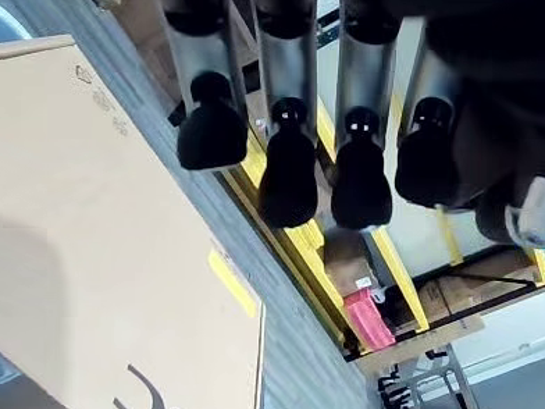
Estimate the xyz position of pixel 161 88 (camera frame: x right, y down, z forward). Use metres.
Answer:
(-0.409, -0.436, 1.736)

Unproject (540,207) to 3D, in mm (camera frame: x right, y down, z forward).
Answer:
(71, 1, 109)

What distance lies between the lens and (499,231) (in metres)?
0.127

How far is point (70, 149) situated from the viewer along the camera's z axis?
1.236 ft

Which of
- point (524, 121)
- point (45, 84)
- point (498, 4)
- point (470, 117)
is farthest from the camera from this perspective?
point (45, 84)

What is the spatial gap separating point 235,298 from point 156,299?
163mm

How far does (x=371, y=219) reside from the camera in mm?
137

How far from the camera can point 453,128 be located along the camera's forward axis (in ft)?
0.418

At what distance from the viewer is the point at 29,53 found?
15.30 inches

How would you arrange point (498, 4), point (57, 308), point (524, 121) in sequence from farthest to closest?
point (57, 308) → point (524, 121) → point (498, 4)

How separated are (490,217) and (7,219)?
0.908ft

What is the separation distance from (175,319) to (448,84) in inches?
13.30

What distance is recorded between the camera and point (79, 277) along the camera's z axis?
32.0 cm

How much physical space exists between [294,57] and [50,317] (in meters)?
0.242

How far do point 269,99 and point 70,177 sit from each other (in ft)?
0.903

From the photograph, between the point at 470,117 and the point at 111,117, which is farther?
the point at 111,117

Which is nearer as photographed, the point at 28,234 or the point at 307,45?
the point at 307,45

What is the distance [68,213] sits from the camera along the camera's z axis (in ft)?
1.112

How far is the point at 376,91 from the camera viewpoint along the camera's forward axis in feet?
0.418

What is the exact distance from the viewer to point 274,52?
12.1cm

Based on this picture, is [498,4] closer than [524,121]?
Yes

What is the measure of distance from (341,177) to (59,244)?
24.8 cm

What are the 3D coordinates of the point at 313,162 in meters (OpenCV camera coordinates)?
(0.013, -0.013, 0.131)
